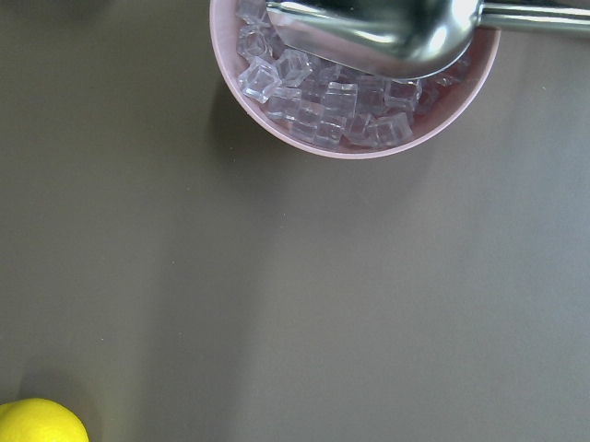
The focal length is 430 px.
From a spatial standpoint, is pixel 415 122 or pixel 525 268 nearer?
pixel 415 122

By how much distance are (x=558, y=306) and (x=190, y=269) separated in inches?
13.32

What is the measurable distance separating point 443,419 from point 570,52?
357mm

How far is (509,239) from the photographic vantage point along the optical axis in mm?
390

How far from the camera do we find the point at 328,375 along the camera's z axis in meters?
0.390

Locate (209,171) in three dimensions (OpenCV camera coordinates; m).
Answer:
(-0.080, -0.044, 0.394)

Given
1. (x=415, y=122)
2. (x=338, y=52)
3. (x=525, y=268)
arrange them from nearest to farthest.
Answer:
(x=338, y=52) < (x=415, y=122) < (x=525, y=268)

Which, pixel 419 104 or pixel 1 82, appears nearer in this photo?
pixel 419 104

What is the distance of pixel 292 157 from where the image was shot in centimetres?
39.4

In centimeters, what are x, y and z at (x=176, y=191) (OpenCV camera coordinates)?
(-11.1, -2.6, 39.4)

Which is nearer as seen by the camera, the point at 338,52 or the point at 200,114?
the point at 338,52

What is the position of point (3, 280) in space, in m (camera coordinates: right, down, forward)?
(-0.272, 0.057, 0.395)

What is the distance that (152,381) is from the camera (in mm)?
393

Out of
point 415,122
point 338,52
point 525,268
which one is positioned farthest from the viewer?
point 525,268

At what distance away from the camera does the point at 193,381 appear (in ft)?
1.287

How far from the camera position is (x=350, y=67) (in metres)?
0.326

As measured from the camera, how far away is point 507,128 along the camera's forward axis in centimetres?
39.1

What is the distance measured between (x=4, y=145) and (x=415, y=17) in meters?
0.375

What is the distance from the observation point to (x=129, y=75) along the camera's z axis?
1.297ft

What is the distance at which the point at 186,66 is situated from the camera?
39.5cm

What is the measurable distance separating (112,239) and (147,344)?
102 mm

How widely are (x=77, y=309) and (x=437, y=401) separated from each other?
34.1cm

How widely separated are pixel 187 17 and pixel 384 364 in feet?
1.208
